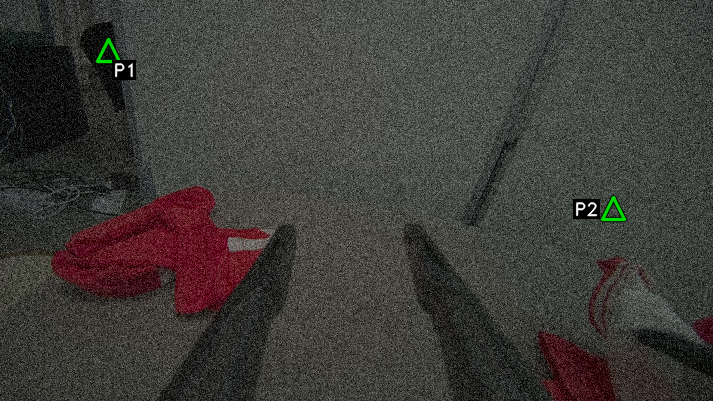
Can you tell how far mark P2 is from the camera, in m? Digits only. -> 0.757
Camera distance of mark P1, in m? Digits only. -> 1.184
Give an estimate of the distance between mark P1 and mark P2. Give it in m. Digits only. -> 2.067
